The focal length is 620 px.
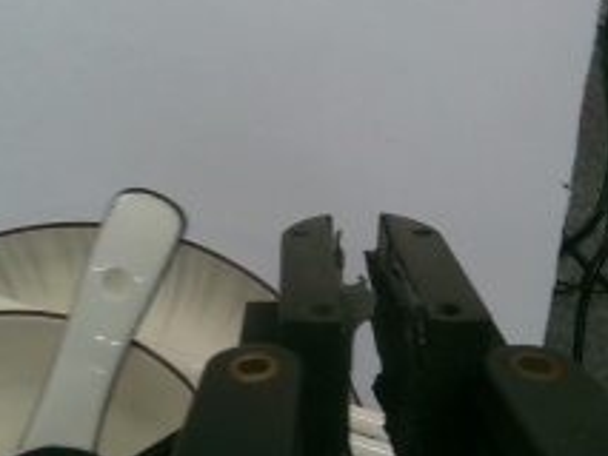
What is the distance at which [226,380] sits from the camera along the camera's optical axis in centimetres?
6.9

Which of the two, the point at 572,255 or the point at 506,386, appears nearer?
the point at 506,386

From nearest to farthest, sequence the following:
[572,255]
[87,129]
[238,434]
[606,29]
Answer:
[238,434] → [87,129] → [572,255] → [606,29]

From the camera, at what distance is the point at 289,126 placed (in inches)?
10.11

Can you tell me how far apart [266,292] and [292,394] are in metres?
0.130

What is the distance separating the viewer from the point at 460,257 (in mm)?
242

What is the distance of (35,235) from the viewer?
0.641ft

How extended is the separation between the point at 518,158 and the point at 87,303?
0.638 feet

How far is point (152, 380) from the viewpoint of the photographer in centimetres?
15.1

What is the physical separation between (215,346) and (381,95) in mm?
131

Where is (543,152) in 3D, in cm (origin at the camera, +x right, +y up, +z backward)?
(10.3, 3.2, -26.6)

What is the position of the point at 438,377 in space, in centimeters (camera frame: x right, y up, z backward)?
(1.7, -1.9, -7.7)

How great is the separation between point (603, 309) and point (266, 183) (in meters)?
0.882

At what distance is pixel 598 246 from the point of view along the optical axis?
3.311 feet

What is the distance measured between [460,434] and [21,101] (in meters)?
0.228

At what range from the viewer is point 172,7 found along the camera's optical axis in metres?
0.275

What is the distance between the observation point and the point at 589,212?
1032mm

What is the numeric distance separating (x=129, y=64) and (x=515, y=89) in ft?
0.553

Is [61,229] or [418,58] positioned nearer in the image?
[61,229]

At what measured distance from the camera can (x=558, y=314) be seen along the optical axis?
3.132 feet

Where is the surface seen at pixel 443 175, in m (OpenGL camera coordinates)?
(0.058, 0.022, -0.256)

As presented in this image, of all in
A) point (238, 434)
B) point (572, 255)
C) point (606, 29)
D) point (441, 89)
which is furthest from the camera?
point (606, 29)

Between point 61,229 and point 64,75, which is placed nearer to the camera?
point 61,229
